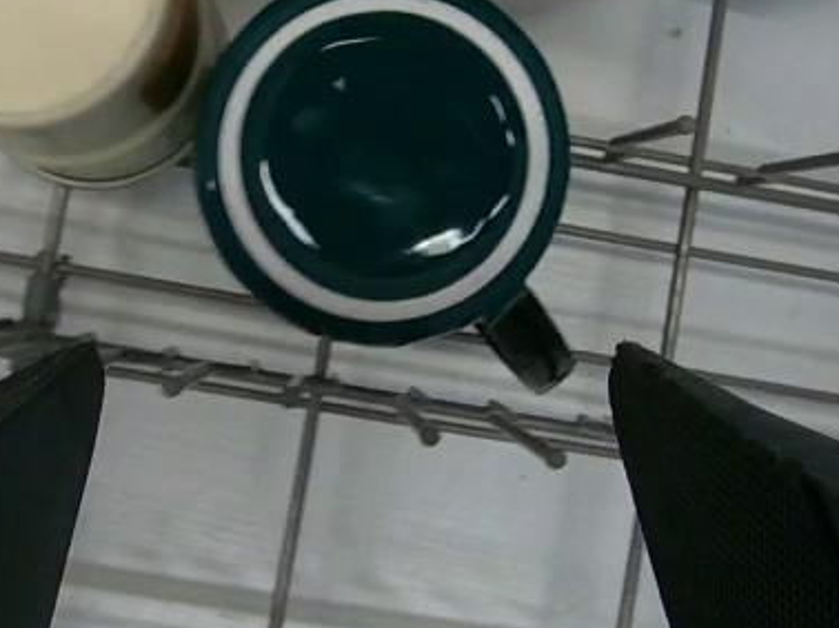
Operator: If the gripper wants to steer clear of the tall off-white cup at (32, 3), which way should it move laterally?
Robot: right
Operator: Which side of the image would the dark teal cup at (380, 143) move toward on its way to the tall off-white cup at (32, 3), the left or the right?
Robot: left
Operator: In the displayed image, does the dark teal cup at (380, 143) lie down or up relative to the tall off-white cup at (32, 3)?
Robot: down
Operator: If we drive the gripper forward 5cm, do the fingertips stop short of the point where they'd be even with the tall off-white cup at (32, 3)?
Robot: Yep
